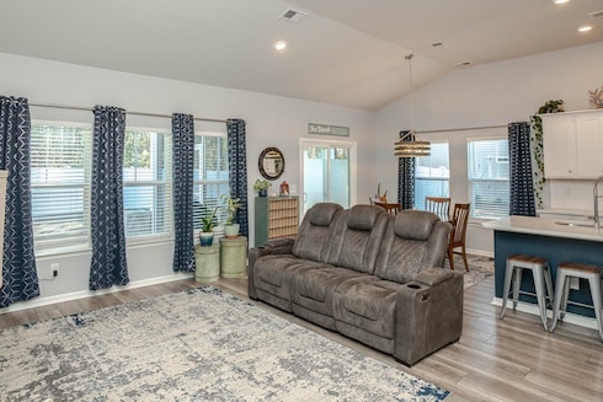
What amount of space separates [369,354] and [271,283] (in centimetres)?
136

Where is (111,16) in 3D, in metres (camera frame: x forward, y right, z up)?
(3.64, -1.97, 1.91)

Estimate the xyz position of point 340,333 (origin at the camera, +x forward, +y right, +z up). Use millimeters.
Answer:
(3672, 350, -1246)

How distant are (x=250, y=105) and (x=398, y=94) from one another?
11.3ft

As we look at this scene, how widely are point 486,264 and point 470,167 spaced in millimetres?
1892

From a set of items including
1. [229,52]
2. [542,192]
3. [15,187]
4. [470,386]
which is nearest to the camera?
[470,386]

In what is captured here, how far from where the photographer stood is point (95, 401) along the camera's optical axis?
2.50m

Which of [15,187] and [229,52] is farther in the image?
[229,52]

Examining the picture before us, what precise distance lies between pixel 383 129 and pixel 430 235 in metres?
5.15

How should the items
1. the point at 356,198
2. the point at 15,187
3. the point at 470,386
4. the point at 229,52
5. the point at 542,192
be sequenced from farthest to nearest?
the point at 356,198 → the point at 542,192 → the point at 229,52 → the point at 15,187 → the point at 470,386

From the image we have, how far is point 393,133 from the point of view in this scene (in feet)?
27.7

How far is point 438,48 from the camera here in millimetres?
5909

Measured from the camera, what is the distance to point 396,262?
392 cm

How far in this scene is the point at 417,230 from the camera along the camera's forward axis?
12.8 feet

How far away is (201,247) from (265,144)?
7.10 feet

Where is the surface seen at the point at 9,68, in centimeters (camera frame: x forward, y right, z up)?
(383, -324, 147)

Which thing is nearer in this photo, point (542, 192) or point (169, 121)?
point (169, 121)

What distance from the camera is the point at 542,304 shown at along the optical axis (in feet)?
13.1

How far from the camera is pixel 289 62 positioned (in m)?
5.48

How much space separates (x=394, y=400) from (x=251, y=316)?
179cm

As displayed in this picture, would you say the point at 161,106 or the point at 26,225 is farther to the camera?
the point at 161,106

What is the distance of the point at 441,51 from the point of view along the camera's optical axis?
6.06 meters

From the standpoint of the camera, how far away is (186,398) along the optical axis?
8.45 ft
